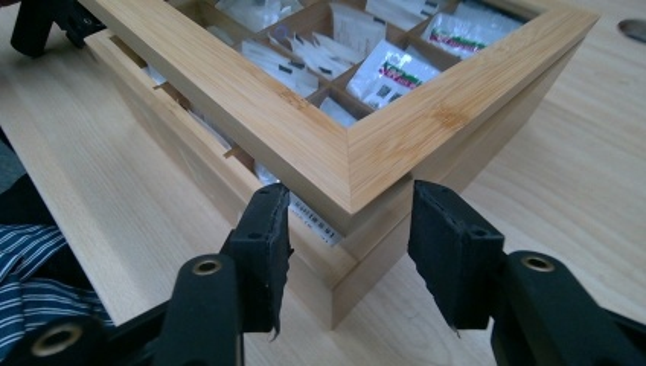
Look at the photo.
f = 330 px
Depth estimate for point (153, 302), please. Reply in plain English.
The camera sees point (153, 302) at a depth of 18.9 cm.
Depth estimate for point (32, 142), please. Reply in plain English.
The camera sees point (32, 142) at a depth of 25.9 cm.
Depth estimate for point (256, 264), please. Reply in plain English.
The camera sees point (256, 264) at a depth of 7.1 cm.
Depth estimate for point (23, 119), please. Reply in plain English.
The camera sees point (23, 119) at a depth of 27.4 cm.
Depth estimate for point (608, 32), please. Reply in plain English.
The camera sees point (608, 32) at a depth of 33.7 cm.
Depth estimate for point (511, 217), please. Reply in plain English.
The camera sees point (511, 217) at a depth of 21.9 cm.
